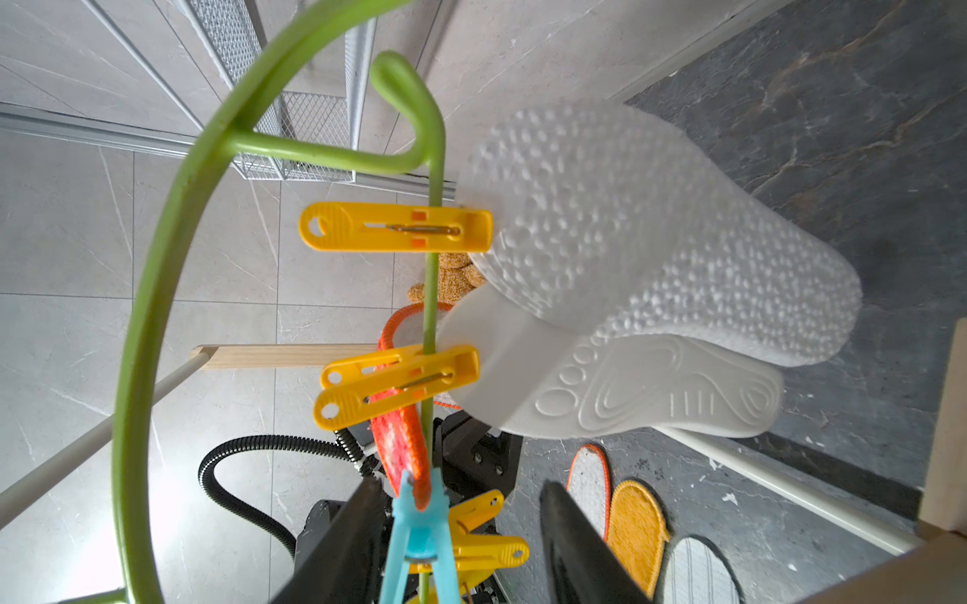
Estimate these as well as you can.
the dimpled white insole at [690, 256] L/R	right
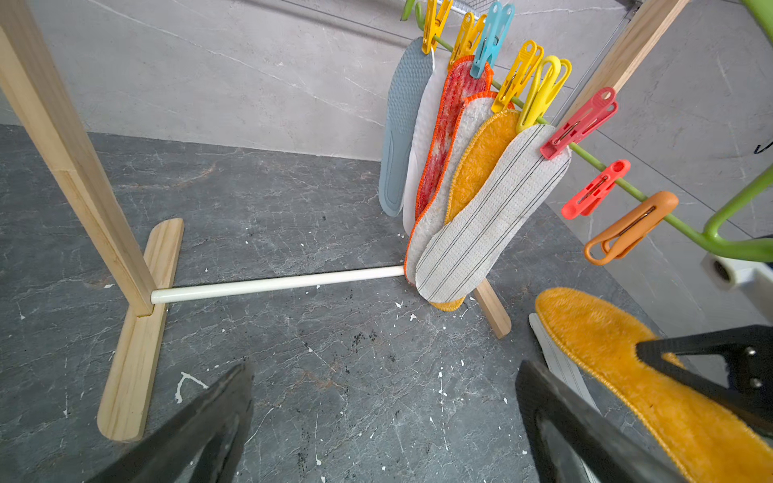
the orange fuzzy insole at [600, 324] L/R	right
